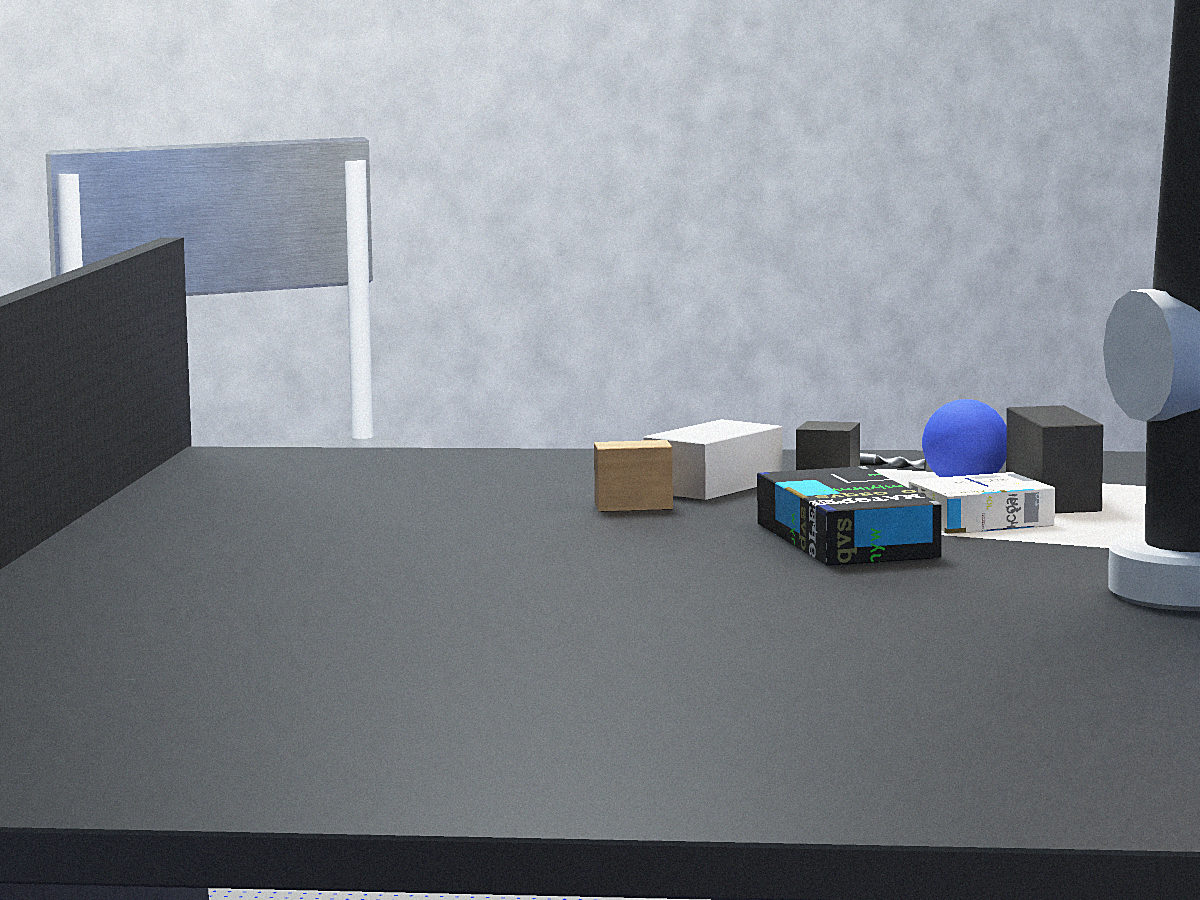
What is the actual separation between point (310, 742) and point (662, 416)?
344.3cm

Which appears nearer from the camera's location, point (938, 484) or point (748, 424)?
point (938, 484)

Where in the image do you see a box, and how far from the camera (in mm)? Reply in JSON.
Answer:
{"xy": [849, 515], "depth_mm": 2075}

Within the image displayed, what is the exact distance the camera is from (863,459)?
2480 mm

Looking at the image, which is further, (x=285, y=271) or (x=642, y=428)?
(x=642, y=428)

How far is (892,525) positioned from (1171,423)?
0.784 ft

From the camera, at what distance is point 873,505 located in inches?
82.13

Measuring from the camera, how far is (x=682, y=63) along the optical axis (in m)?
4.977

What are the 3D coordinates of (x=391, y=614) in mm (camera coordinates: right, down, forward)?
(-138, 109, 1946)

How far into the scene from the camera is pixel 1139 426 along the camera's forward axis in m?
5.511

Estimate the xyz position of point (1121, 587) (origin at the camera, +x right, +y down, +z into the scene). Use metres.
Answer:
(0.345, 0.091, 1.949)

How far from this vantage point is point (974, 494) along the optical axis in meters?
2.182

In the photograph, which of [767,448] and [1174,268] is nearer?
[1174,268]

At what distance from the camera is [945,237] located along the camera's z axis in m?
5.260

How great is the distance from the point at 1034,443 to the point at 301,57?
261.4 cm

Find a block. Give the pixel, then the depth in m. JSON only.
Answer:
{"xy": [633, 475], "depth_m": 2.290}

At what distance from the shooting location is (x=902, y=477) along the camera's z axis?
2420 millimetres

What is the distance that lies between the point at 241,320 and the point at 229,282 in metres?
0.962

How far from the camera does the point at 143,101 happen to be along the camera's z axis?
4.569 meters
